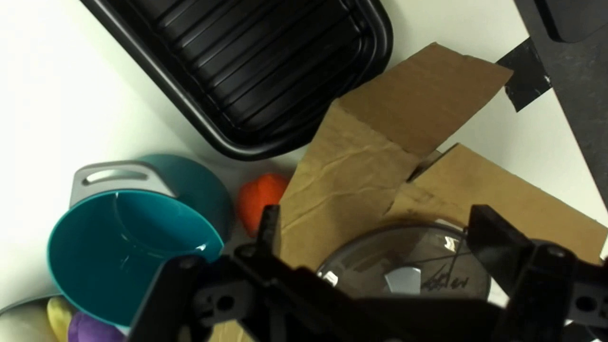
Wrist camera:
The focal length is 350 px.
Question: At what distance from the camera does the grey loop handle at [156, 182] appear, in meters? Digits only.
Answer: 0.211

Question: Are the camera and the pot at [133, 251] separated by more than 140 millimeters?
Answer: yes

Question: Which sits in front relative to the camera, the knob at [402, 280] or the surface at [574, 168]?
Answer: knob at [402, 280]

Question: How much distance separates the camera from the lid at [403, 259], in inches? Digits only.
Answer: 7.6

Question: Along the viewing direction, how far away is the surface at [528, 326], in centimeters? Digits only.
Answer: 7.4

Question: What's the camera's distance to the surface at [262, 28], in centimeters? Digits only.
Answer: 25.5

